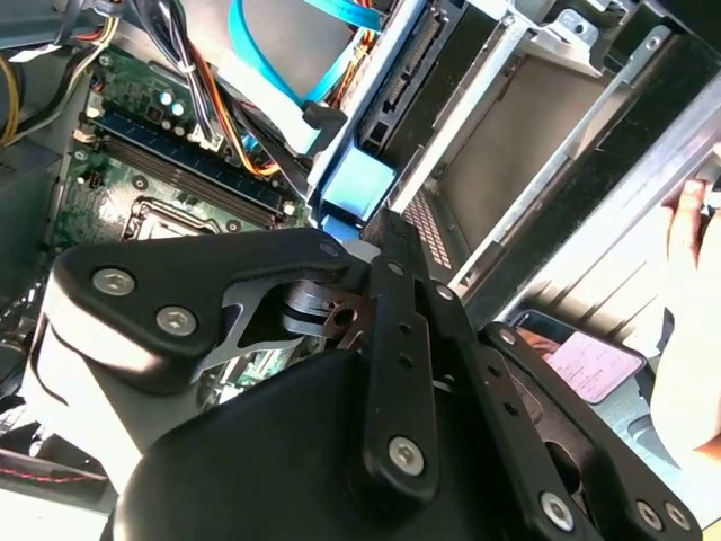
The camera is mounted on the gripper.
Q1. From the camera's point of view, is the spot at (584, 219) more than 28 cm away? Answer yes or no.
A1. No

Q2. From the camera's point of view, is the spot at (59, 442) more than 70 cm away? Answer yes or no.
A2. No

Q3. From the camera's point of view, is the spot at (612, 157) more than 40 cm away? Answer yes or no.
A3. No

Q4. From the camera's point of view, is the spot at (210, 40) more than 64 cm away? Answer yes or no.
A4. No

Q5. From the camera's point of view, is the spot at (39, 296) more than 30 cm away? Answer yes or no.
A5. Yes

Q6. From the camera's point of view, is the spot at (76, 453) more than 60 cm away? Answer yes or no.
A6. No

